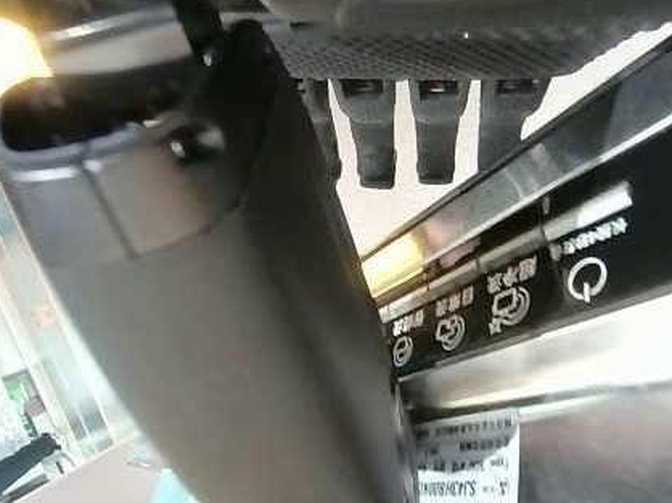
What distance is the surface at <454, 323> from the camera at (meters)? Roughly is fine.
It's roughly 0.11 m from the lens.
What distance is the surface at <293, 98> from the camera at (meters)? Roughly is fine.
It's roughly 0.06 m from the lens.
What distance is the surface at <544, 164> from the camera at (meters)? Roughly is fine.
It's roughly 0.09 m from the lens.
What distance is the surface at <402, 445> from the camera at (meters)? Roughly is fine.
It's roughly 0.09 m from the lens.
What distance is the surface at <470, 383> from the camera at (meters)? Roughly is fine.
It's roughly 0.10 m from the lens.
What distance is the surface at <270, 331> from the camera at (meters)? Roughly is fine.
It's roughly 0.06 m from the lens.
